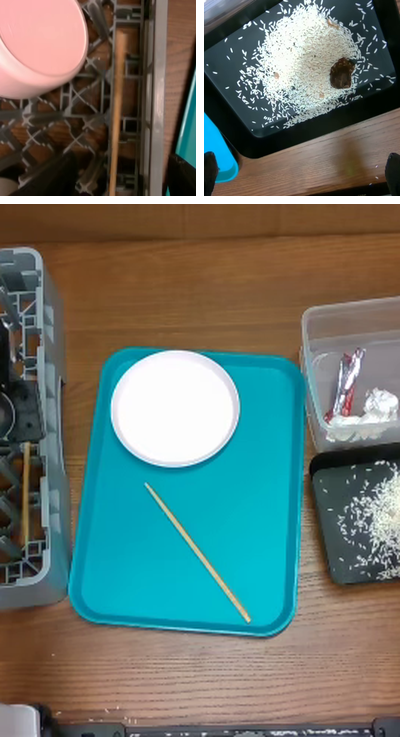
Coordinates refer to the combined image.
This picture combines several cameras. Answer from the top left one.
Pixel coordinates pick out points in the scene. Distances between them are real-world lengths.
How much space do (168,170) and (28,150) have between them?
20.5 centimetres

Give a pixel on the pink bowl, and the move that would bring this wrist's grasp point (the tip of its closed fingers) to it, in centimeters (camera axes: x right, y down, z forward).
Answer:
(19,44), offset (-6.9, -7.3, 4.3)

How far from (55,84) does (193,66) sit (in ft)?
0.58

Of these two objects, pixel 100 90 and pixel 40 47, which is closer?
pixel 40 47

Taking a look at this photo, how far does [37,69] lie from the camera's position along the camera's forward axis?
0.15 metres

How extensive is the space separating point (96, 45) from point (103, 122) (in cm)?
10.0

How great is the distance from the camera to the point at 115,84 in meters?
0.22

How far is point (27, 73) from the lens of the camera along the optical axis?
142 mm

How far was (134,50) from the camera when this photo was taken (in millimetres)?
226

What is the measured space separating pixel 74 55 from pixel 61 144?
12.8 centimetres

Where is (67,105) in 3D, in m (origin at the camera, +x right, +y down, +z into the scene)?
(-0.037, 0.009, 0.234)

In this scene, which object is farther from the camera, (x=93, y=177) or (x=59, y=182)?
(x=93, y=177)

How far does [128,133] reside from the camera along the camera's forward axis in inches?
8.54

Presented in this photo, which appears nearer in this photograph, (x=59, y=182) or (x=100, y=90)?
(x=59, y=182)

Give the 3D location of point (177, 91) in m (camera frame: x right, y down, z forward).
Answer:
(0.107, -0.009, 0.225)

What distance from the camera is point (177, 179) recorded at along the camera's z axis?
0.248 ft

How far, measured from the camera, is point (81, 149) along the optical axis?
0.792 feet

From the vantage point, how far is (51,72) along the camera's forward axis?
15.5cm
